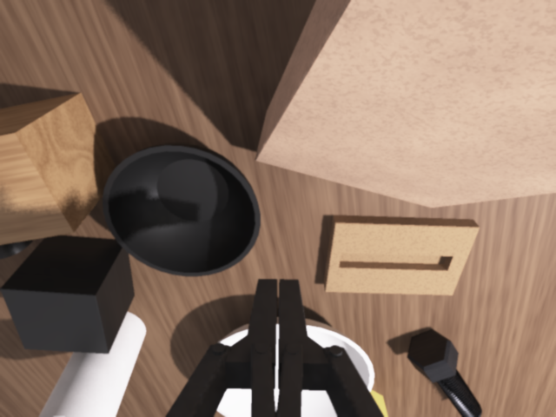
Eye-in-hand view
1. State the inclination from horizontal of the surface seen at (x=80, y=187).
90 deg
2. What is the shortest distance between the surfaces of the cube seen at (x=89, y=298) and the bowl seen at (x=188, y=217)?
2 cm
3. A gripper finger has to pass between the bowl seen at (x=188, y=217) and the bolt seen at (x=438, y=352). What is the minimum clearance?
17 cm
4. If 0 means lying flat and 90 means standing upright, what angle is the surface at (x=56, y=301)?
0 deg
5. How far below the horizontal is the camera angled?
58 deg
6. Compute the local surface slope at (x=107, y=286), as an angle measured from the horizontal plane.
90 deg
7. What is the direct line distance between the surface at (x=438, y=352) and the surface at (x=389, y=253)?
10 cm
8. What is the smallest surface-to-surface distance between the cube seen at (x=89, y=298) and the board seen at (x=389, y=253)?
14 cm
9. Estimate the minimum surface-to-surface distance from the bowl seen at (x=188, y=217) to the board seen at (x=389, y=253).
5 cm
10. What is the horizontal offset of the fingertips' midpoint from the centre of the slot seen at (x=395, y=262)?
9 cm
